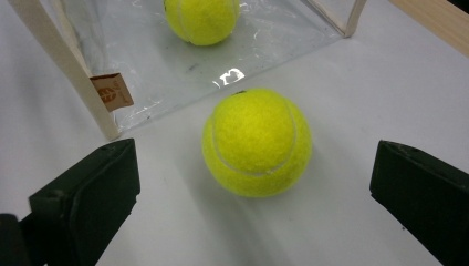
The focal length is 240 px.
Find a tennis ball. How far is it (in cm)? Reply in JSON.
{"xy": [256, 139], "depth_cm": 11.9}
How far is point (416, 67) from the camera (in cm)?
22.4
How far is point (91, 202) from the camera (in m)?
0.060
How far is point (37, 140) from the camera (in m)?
0.188
